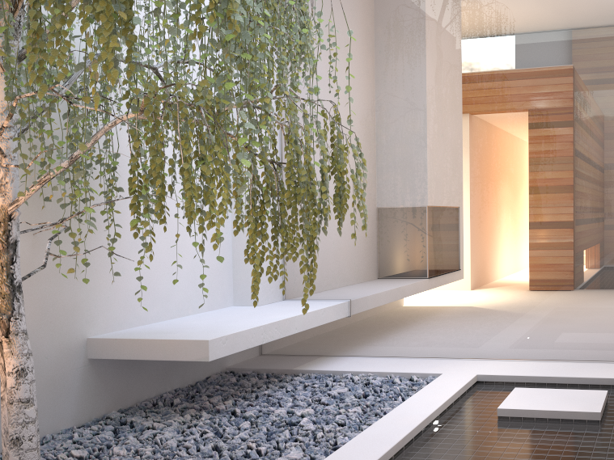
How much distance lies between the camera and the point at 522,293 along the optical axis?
4123mm

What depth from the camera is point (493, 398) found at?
11.5 feet

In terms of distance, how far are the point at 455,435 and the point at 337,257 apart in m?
1.97

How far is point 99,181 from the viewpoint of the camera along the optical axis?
3880 mm

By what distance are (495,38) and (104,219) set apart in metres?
2.43

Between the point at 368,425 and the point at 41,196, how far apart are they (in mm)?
1834

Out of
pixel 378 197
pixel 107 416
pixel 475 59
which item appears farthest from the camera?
pixel 378 197

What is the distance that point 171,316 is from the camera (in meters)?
4.31

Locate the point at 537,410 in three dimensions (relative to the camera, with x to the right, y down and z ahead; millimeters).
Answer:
(1077, 860, 3056)

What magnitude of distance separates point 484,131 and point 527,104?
32cm

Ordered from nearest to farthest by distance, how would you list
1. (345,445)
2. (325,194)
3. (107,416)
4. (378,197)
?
(325,194) < (345,445) < (107,416) < (378,197)

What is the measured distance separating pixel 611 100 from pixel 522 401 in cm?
191

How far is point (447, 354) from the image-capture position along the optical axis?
4.38 metres

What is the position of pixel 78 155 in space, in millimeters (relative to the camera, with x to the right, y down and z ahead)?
(-765, -258, 2731)

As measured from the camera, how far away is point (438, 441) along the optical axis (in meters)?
2.93

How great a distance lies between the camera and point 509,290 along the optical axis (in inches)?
164

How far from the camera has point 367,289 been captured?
4.65 meters

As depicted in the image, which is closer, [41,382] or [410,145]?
[41,382]

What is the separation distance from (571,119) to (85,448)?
3.03 meters

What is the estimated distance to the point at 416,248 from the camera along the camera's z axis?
447 centimetres

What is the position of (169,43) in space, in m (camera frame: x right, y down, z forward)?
(-0.34, -0.48, 1.94)

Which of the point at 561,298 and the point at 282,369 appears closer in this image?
the point at 561,298

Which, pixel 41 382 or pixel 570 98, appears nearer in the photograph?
pixel 41 382
